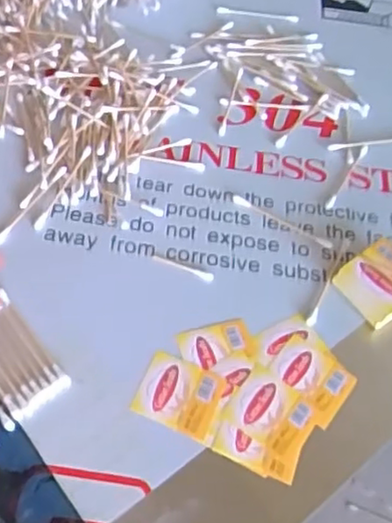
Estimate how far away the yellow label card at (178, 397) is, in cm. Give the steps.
Edges: (141, 380), (218, 416)
True size ≈ 4.7 cm
Size in pixels = √((218 - 141)² + (416 - 380)²) = 85 px
Focal length ≈ 640 px
Depth = focal length · true size / size in pixels = 640 · 4.7 / 85 = 35.4 cm
